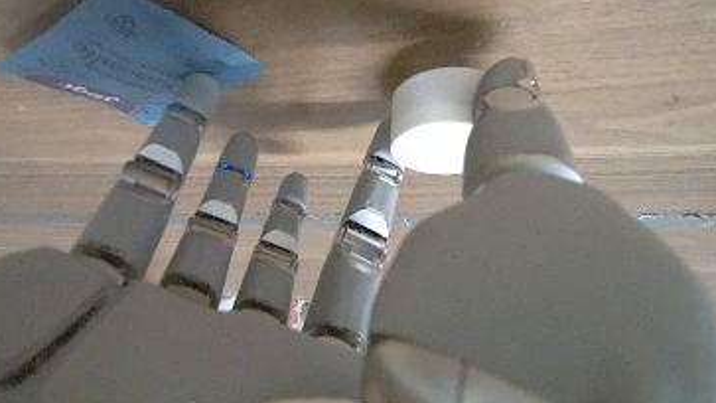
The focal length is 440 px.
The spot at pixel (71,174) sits 24.7 cm from the camera.
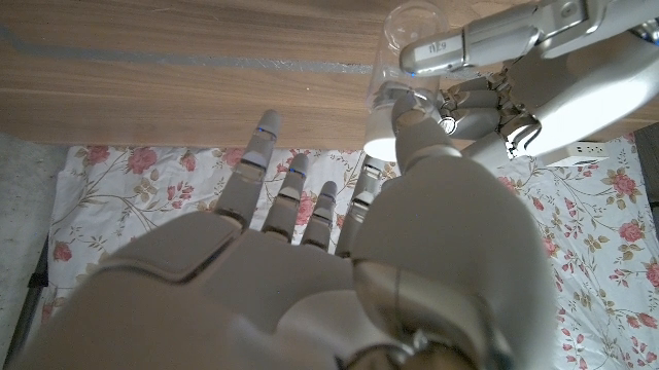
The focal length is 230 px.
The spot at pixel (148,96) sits 37.5 cm from the camera.
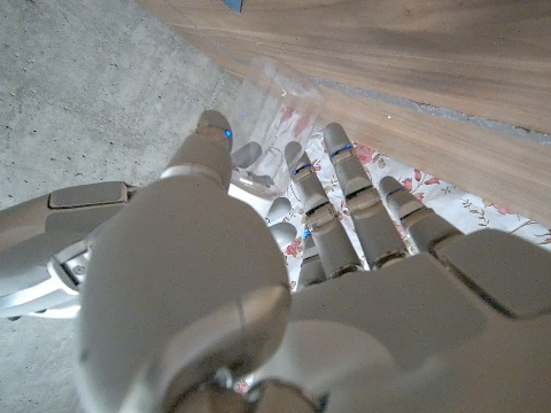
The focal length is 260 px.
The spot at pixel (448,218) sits 43.3 cm from the camera.
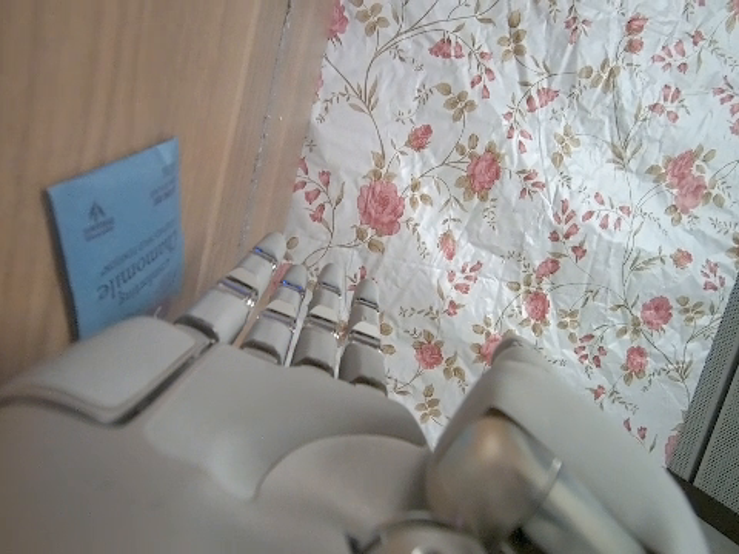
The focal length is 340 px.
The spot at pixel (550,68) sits 58.7 cm from the camera.
